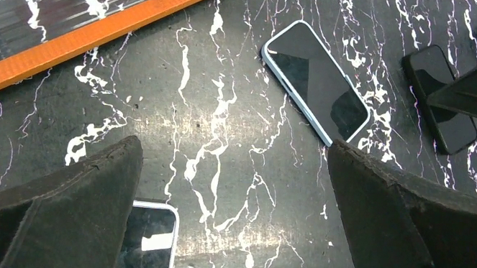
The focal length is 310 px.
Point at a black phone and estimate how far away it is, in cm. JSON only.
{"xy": [425, 63], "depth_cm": 43.9}
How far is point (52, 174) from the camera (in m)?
0.09
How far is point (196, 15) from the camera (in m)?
0.34
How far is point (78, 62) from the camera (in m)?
0.29
